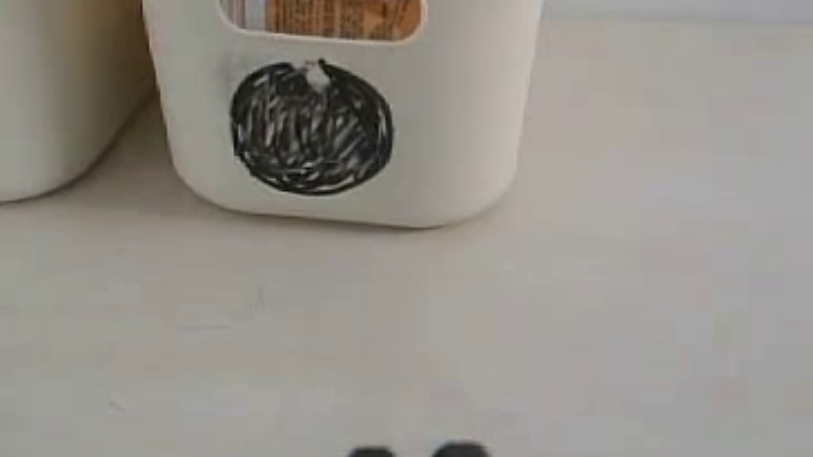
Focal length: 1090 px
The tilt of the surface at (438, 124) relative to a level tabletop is 82°.
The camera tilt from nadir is 55°.
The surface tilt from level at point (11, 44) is 82°.
